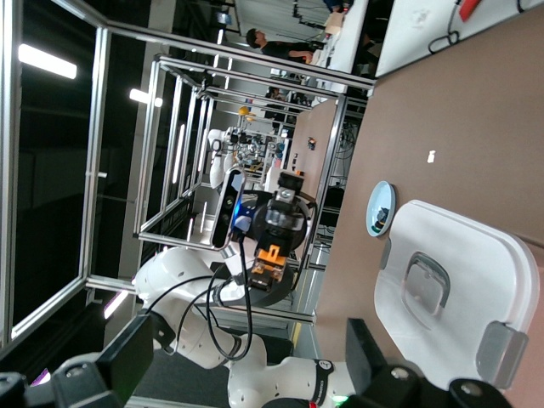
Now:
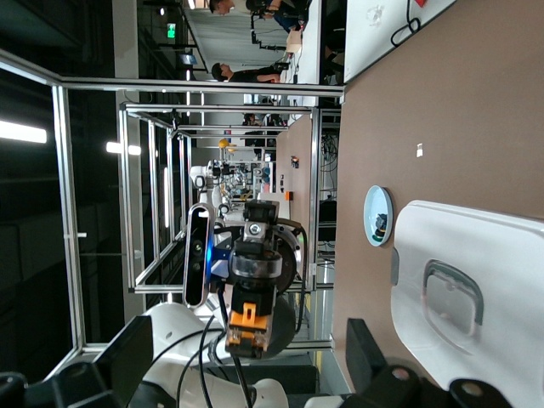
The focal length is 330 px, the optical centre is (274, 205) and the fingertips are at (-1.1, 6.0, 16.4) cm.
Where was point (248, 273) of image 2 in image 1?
[277, 223]
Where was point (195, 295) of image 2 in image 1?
[219, 240]
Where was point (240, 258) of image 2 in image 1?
[274, 212]
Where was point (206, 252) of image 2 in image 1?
[235, 207]
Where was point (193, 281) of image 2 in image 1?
[219, 229]
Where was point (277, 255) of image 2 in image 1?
[300, 215]
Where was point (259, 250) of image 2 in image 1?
[288, 208]
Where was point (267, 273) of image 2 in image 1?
[291, 226]
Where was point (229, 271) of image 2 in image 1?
[251, 226]
